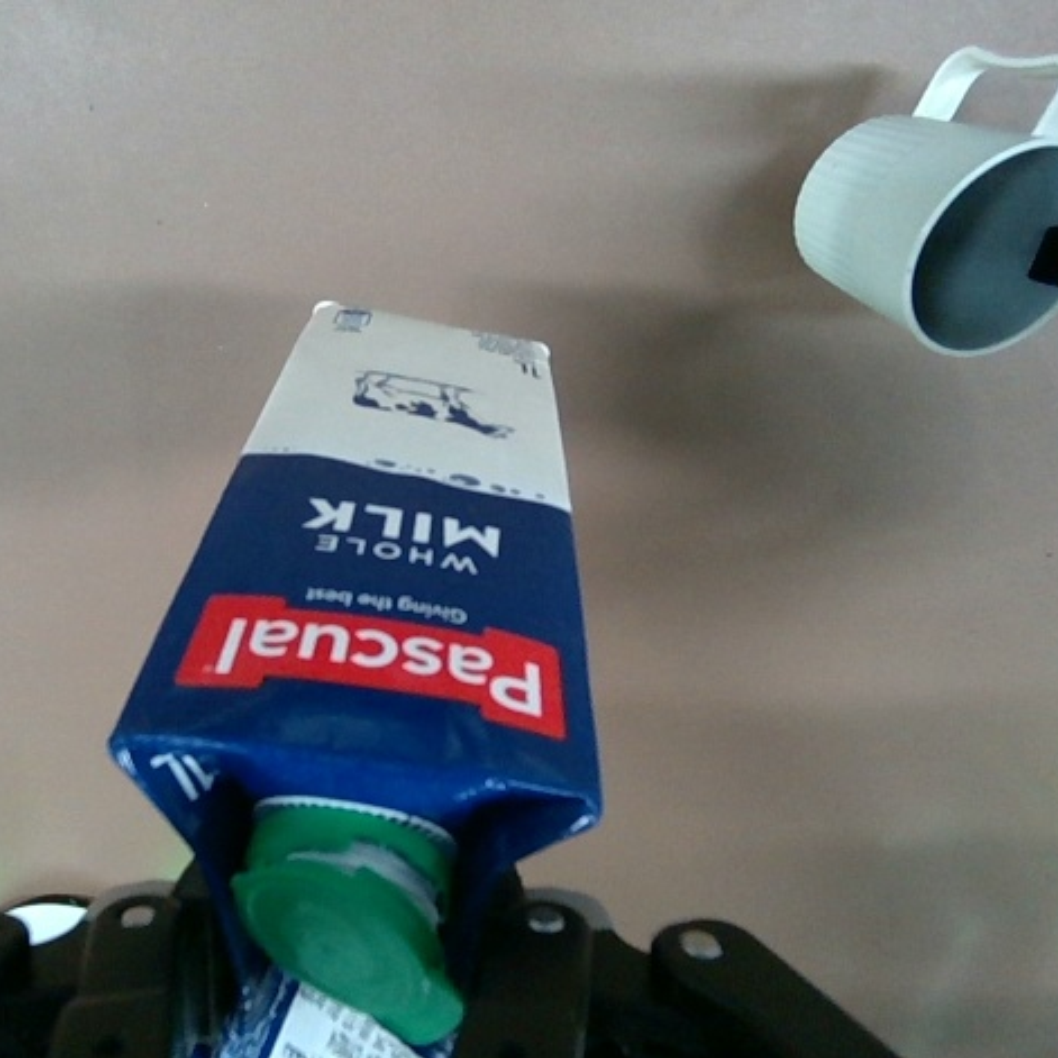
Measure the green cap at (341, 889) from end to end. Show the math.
Real span ≈ 2.7 cm
Opposite edges: (251, 837), (441, 948)
Span in the image = √((441 - 251)² + (948 - 837)²) = 220 px
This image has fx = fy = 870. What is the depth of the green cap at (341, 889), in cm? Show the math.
Distance from the camera = focal length × real span / span in the image = 870 × 2.7 / 220 = 10.7 cm
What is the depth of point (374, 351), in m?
0.193
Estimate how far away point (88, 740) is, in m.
0.595
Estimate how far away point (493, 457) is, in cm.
16.2
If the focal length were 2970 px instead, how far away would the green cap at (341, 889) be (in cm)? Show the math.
Distance from the camera = focal length × real span / span in the image = 2970 × 2.7 / 220 = 36.5 cm
